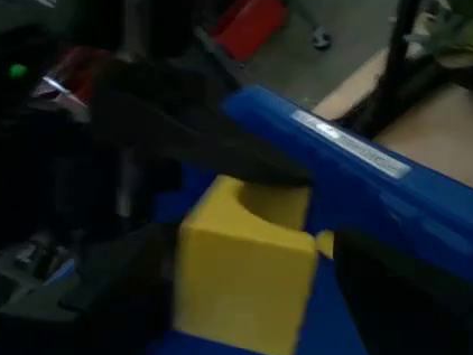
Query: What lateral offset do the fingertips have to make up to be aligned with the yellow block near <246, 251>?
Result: 0.3 centimeters left
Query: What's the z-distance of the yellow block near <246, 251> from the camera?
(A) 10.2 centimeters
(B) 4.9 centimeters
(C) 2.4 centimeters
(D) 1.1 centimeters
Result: A
